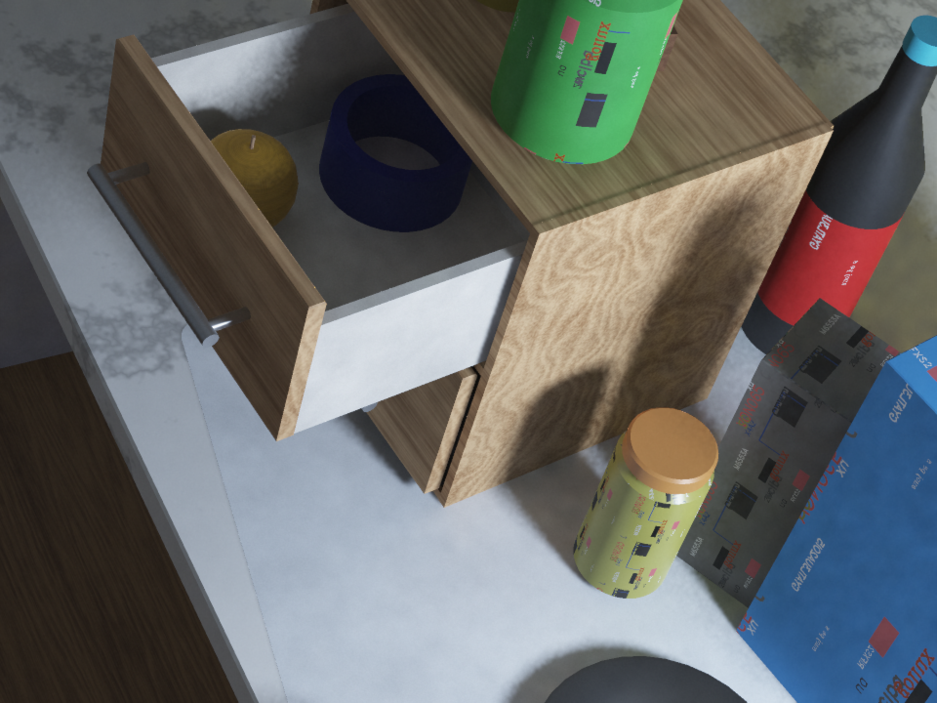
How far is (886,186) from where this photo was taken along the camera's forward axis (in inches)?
60.43

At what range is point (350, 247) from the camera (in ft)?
4.790

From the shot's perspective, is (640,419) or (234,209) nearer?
(234,209)

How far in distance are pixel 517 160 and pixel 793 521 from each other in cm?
30.1

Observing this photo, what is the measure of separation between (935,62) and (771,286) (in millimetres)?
232

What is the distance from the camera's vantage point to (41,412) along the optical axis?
2.362 meters

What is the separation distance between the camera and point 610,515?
145.3cm

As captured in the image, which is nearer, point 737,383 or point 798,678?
point 798,678

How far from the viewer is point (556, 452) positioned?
5.121ft

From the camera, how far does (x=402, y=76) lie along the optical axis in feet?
4.924

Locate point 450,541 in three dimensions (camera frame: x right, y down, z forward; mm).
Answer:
(-12, 126, 1509)

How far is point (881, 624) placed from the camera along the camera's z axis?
138.4 cm

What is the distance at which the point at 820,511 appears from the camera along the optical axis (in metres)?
1.392

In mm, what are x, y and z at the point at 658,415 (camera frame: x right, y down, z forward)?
(120, 41, 1438)

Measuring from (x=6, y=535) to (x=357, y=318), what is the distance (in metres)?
1.056

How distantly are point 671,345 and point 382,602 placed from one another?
26.4 centimetres

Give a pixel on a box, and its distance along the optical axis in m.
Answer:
(781, 446), 1.418 m

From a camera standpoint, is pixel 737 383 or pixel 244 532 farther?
pixel 737 383
